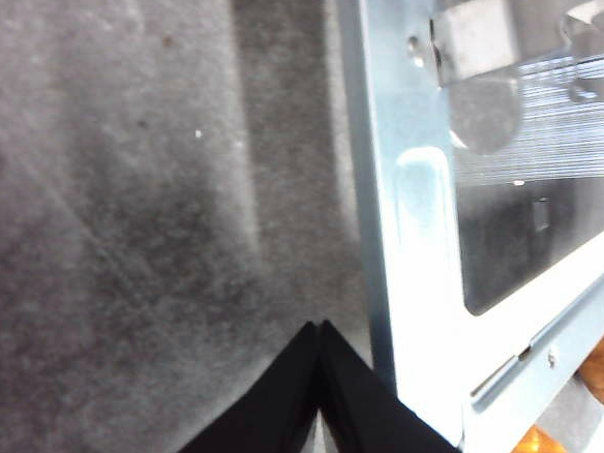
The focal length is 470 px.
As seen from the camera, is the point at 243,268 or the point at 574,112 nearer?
the point at 243,268

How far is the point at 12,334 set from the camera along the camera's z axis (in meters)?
0.086

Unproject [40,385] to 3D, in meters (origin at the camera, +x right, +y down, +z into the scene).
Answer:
(-0.048, 0.029, 0.090)

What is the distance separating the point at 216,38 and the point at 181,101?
0.019 meters

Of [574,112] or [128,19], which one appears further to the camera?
[574,112]

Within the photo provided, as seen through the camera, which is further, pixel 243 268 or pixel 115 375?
pixel 243 268

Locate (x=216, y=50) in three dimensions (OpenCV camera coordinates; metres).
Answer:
(-0.020, -0.042, 0.113)

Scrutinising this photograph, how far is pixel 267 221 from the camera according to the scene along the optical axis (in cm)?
12.5

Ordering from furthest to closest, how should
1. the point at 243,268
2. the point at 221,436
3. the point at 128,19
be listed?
the point at 243,268 > the point at 128,19 > the point at 221,436

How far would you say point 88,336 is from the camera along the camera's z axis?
0.095 meters

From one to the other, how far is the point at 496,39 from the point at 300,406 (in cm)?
8.6

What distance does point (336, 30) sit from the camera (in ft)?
0.464

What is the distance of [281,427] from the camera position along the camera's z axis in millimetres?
78

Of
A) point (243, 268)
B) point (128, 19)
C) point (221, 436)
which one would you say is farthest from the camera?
point (243, 268)

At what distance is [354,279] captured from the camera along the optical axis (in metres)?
0.150

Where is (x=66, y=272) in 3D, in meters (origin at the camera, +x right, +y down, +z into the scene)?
(-0.045, 0.009, 0.092)

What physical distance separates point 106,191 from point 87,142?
0.010 m

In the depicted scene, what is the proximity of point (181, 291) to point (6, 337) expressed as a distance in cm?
3.4

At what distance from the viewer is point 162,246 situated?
0.105m

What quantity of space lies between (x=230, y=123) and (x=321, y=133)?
0.105ft

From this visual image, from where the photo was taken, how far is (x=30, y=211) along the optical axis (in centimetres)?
8.7

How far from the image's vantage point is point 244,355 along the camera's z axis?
121mm
